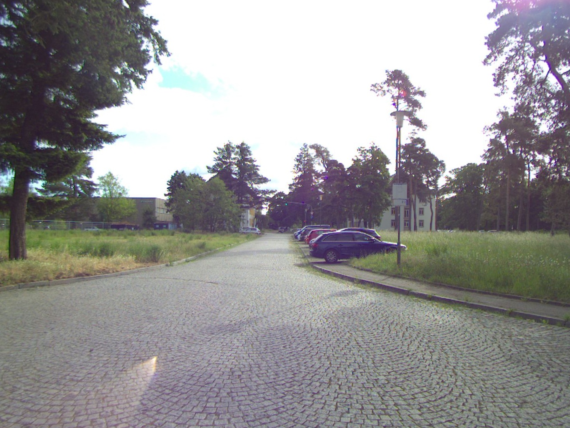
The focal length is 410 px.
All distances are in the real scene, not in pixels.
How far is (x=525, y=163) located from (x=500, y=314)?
2912 inches

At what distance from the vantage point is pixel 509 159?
2576 inches

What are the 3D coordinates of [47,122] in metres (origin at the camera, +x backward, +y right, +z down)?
(-13.43, -7.81, -2.87)

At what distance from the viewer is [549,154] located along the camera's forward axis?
101 ft

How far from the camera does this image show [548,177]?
3092 cm

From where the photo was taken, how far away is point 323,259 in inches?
791

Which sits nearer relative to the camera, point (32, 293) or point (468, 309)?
point (468, 309)

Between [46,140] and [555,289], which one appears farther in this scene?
[46,140]

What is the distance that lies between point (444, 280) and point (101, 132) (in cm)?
1115

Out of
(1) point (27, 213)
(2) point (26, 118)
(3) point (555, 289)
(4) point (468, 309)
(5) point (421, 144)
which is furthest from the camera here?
(5) point (421, 144)

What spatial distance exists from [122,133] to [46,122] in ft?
9.08

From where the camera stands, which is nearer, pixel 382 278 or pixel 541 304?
pixel 541 304

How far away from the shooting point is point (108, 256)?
1574cm

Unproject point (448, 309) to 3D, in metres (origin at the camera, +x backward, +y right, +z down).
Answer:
(-8.18, 3.25, 1.82)

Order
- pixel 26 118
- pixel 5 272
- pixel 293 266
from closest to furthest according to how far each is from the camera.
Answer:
pixel 5 272
pixel 26 118
pixel 293 266

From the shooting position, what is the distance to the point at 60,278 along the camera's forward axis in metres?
11.7

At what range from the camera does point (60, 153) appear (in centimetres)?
1204

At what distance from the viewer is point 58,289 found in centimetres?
994

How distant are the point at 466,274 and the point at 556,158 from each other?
977 inches

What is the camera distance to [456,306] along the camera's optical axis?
8635 mm

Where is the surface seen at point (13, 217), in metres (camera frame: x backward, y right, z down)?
(-12.61, -8.46, 0.10)

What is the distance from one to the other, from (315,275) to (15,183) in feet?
30.4

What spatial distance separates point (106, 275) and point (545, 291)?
1234cm
